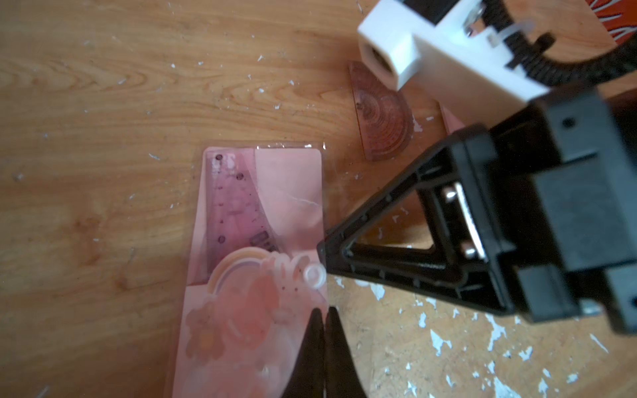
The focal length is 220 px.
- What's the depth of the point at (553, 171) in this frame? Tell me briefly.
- Maybe 0.068 m.
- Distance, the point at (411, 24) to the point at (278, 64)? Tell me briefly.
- Roughly 0.125 m in a straight line.
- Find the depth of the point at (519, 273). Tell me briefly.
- 0.077 m or so.
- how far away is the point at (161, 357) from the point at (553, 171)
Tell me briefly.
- 0.176 m or so.
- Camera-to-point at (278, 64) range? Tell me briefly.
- Somewhere near 0.191 m.
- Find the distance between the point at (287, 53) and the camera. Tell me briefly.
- 0.198 m from the camera.
